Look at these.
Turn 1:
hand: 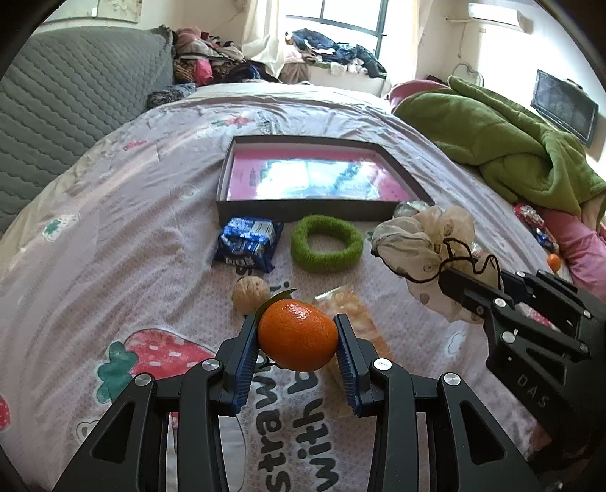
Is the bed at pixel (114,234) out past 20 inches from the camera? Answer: no
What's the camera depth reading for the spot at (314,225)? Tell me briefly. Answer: The spot at (314,225) sits about 10 inches away.
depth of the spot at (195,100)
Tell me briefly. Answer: Close to 27 inches.
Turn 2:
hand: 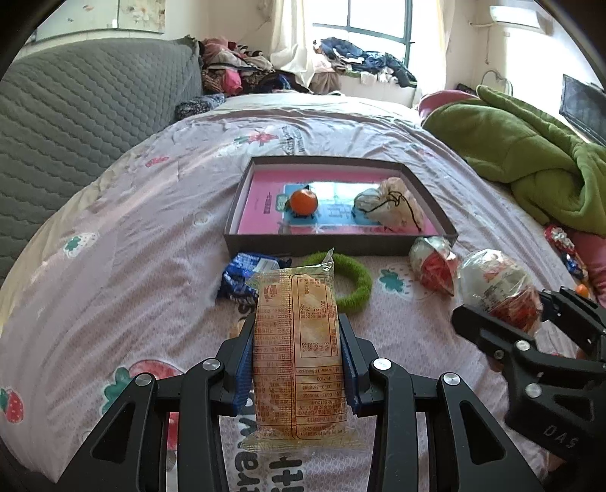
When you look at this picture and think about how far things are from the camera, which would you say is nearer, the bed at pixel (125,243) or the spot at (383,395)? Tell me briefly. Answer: The spot at (383,395) is closer.
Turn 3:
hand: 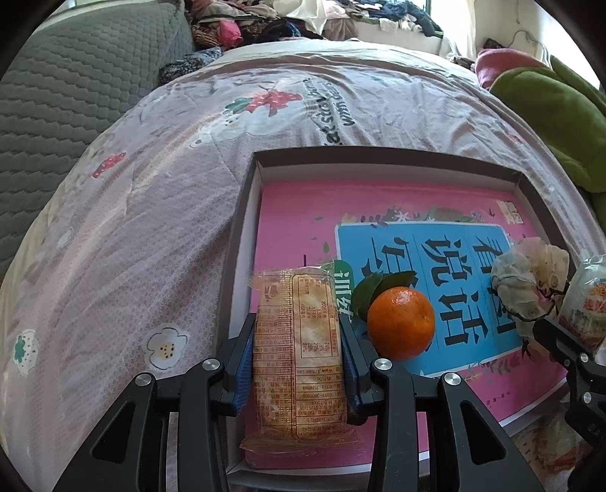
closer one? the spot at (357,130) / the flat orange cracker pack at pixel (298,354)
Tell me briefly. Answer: That's the flat orange cracker pack at pixel (298,354).
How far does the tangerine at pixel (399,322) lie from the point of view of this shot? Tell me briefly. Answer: It's 4 inches away.
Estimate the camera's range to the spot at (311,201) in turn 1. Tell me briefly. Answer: It's about 10 inches away.
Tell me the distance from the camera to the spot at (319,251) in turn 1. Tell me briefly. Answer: Roughly 9 inches.
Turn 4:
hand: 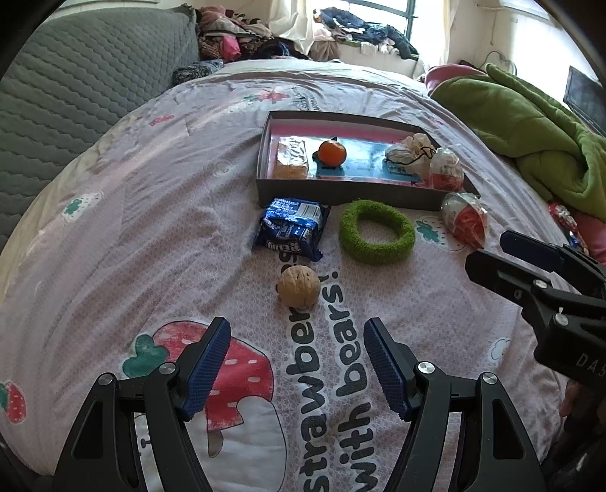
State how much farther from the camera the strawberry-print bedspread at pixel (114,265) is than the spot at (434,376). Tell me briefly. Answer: 4 inches farther.
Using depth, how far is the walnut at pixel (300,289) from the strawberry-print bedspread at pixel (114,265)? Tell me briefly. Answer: Close to 7 inches.
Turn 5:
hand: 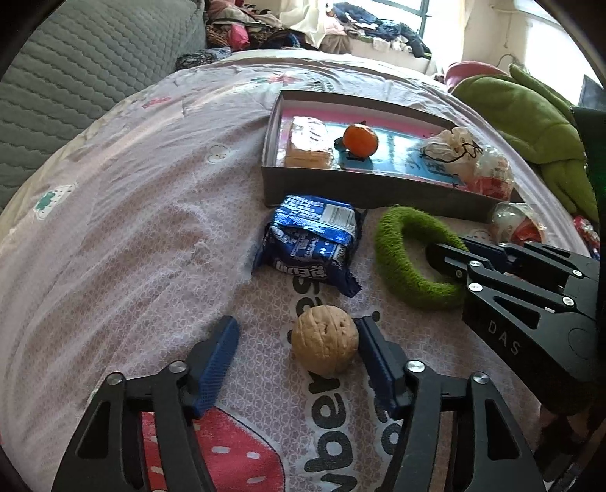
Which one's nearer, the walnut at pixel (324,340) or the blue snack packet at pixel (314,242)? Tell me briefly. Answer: Closer: the walnut
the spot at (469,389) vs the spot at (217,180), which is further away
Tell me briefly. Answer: The spot at (217,180).
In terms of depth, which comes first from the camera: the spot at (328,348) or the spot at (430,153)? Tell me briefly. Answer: The nearer one is the spot at (328,348).
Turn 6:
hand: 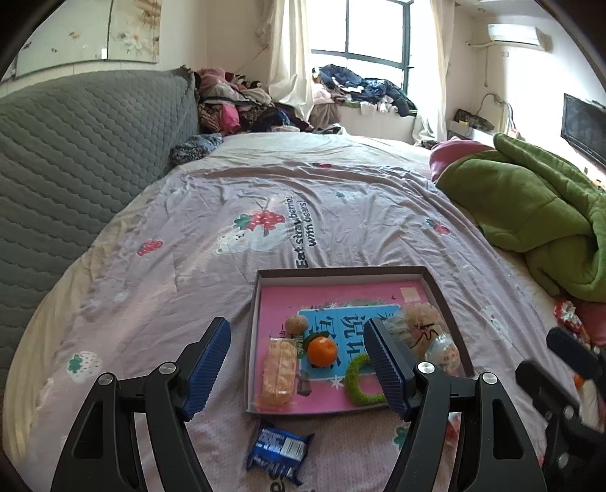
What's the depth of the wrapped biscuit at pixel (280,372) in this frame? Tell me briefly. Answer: 10 inches, roughly.
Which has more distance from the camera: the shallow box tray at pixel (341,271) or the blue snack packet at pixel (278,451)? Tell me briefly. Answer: The shallow box tray is deeper.
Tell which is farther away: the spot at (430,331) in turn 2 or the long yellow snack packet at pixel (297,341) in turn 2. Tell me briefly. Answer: The more distant is the spot at (430,331) in turn 2.
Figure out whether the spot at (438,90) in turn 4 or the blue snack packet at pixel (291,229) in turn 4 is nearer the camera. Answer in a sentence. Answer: The blue snack packet at pixel (291,229) in turn 4 is nearer.
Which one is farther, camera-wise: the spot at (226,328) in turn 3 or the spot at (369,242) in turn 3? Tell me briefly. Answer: I think the spot at (369,242) in turn 3.
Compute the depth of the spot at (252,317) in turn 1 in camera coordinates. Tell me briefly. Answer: Estimated at 4 inches.
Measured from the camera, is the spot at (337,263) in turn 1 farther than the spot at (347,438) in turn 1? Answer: yes
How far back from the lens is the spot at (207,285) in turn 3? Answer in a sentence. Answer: The camera is 6 inches from the spot at (207,285) in turn 3.
